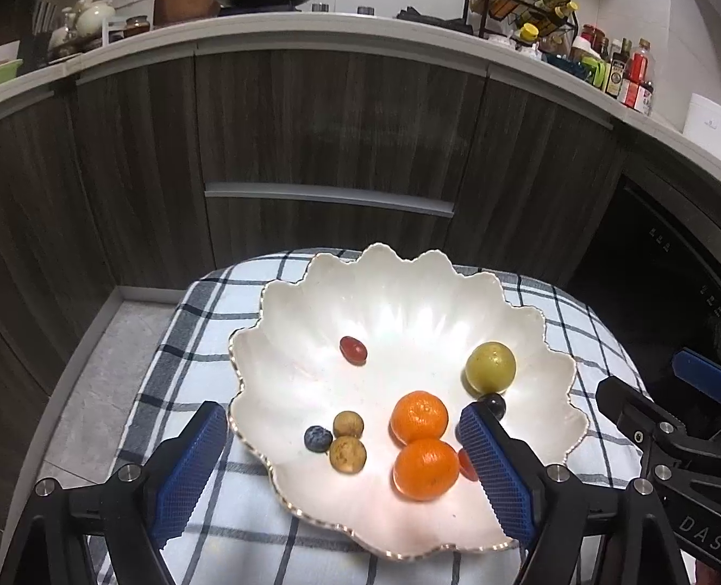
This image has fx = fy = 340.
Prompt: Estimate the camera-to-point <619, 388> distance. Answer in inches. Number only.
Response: 4.4

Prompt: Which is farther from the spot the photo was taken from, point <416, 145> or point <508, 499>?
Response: point <416, 145>

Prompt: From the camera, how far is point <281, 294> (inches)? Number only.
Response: 10.8

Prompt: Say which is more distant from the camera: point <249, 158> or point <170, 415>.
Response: point <249, 158>

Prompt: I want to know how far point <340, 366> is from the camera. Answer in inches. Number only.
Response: 11.5

